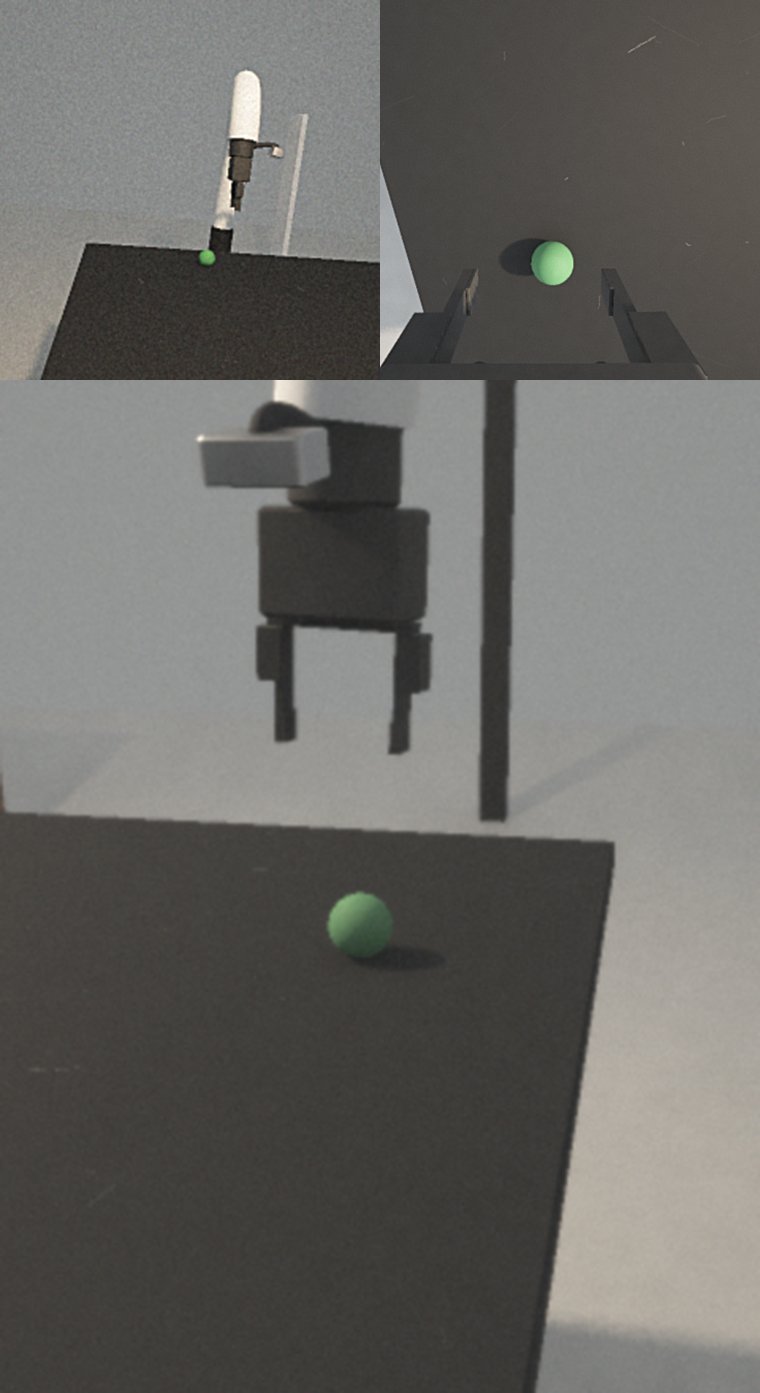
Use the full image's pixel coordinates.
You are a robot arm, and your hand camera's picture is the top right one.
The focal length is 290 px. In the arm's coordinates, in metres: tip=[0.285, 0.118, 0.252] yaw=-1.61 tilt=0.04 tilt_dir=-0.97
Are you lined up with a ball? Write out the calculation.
Ball: at (552, 262)
Spot straight below the gripper: (535, 202)
Gap right in the picture ≈ 0.015 m
Gap up in the picture ≈ -0.048 m
Picture right, in the arm's axes = (cos(yaw), sin(yaw)) = (cos(-1.61), sin(-1.61)) = (-0.039, -0.999)
Picture up, in the arm's axes = (-sin(yaw), cos(yaw)) = (0.999, -0.039)
Move = gap right × picture right + gap up × picture up = 0.015 × (-0.039, -0.999) + (-0.048) × (0.999, -0.039) = (-0.049, -0.013) m
New position = tip + move = (0.285, 0.118) + (-0.049, -0.013) = (0.236, 0.105) m
Length of the move = √((-0.049)² + (-0.013)²) = 0.051 m
Lined up (within 0.02 m)? 0.051 ≥ 0.02, so no
